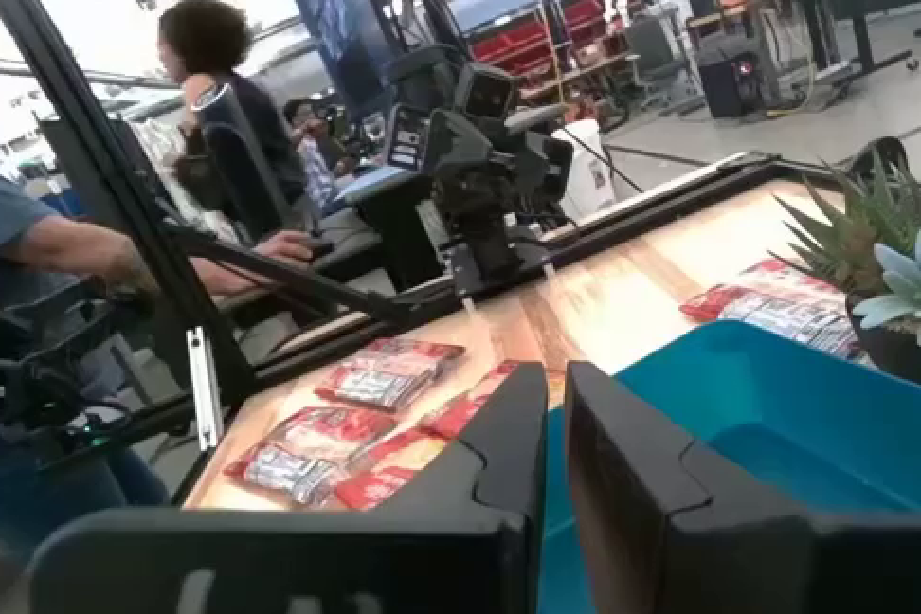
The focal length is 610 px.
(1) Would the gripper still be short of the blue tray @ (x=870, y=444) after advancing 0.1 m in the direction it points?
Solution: Yes
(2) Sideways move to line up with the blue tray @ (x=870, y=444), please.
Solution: The arm's lateral step to align the jaws with the blue tray @ (x=870, y=444) is 177 mm to the right.
